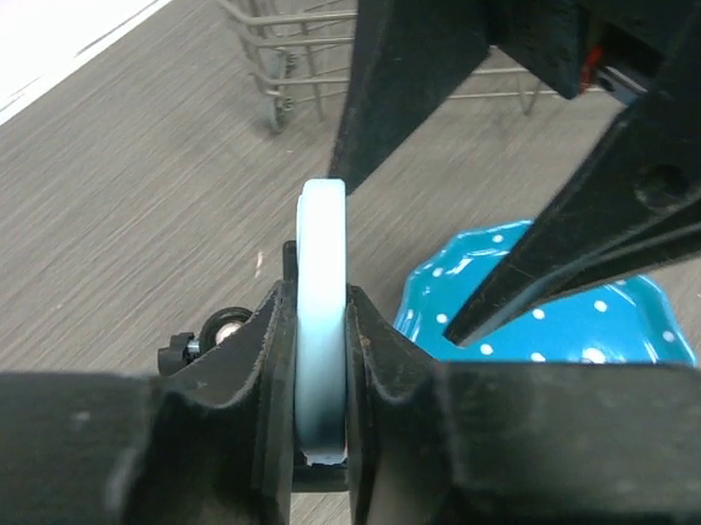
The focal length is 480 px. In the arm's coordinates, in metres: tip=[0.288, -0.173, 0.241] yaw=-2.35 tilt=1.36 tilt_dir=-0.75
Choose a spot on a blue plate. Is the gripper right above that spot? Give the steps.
Blue plate: at (621, 321)
Spot straight below the gripper: (319, 292)
Offset right in the picture ≈ 0.181 m
Offset up in the picture ≈ 0.046 m (measured in the arm's xy plane; from this camera angle, the point appears below the landing spot)
Picture right, in the arm's axes = (cos(yaw), sin(yaw)) = (cos(-2.35), sin(-2.35)) = (-0.703, -0.711)
Picture up, in the arm's axes = (-sin(yaw), cos(yaw)) = (0.711, -0.703)
Move = offset right × picture right + offset up × picture up = 0.181 × (-0.703, -0.711) + 0.046 × (0.711, -0.703) = (-0.095, -0.161) m
New position = tip + move = (0.288, -0.173) + (-0.095, -0.161) = (0.193, -0.334) m
Distance to move = √((-0.095)² + (-0.161)²) = 0.187 m
Lined up (within 0.02 m)? 0.187 ≥ 0.02, so no
